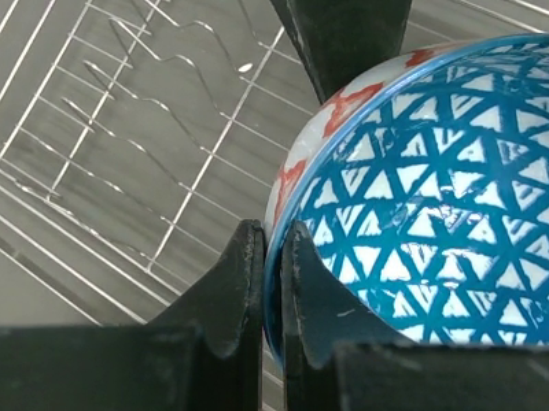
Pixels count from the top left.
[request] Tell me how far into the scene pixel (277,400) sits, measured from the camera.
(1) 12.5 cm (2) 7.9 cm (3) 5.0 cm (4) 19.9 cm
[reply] (1)
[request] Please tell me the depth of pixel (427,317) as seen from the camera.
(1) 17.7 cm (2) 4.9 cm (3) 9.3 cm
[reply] (1)
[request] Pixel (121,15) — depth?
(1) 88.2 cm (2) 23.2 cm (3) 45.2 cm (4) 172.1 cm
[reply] (3)
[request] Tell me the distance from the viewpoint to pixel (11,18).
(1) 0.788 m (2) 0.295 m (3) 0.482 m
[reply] (3)
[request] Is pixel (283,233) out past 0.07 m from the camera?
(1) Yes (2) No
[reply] (1)
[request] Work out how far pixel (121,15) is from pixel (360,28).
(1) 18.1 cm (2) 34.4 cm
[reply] (2)
